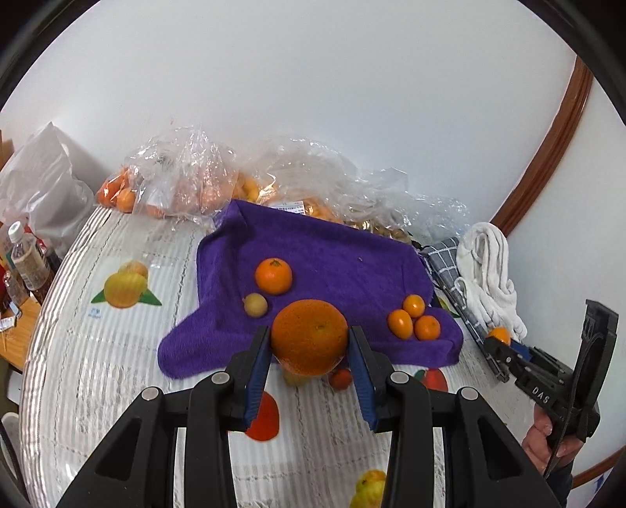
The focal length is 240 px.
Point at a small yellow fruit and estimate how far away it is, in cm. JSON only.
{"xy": [255, 304], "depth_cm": 23.9}
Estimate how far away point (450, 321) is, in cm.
31.6
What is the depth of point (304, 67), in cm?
28.0
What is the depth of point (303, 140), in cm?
35.5
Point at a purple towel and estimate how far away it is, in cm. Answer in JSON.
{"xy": [362, 272], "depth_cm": 36.8}
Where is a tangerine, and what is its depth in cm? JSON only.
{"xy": [309, 330], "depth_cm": 10.9}
